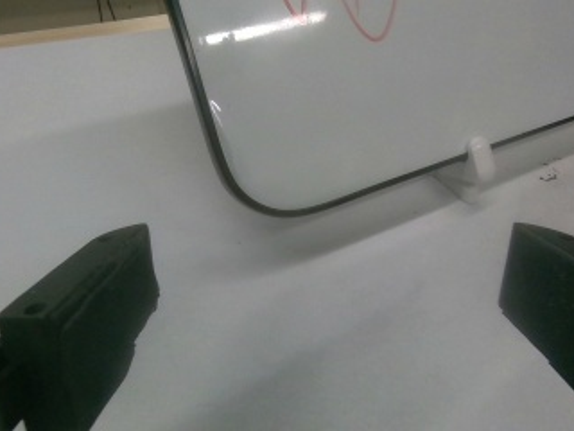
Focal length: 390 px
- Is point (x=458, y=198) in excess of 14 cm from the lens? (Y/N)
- Y
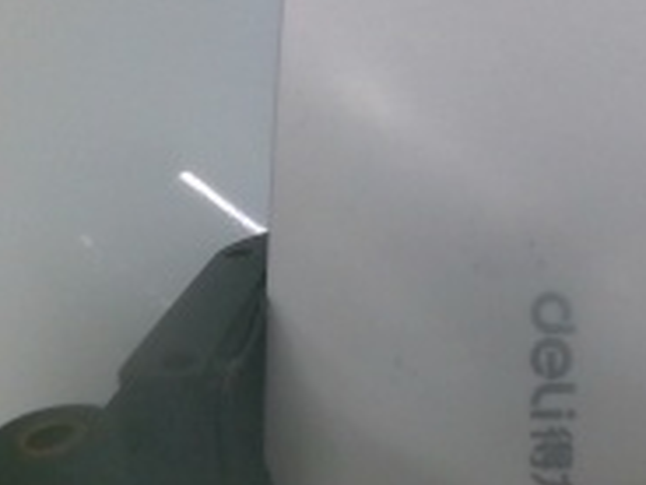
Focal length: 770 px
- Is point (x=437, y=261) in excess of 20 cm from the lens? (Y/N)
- N
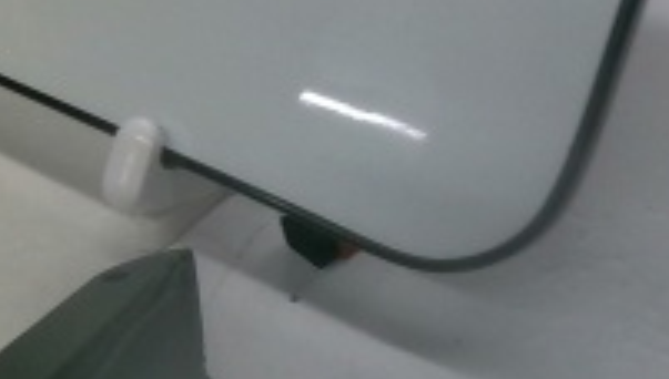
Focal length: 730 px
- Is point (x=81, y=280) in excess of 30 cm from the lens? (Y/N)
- N
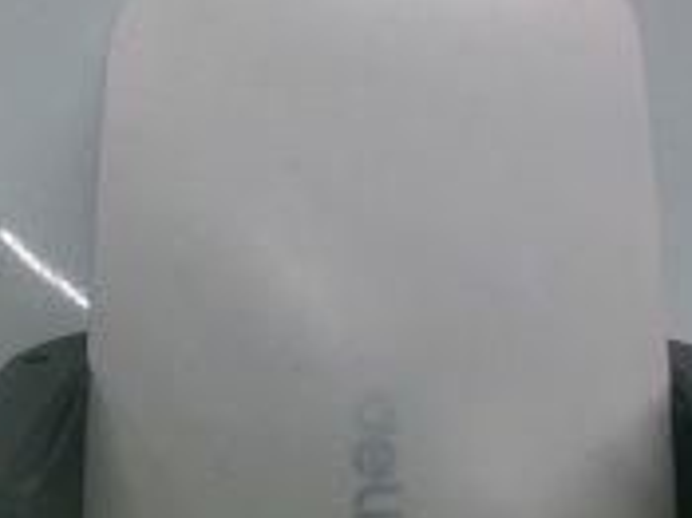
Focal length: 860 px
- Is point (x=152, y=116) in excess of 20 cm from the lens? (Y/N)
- N
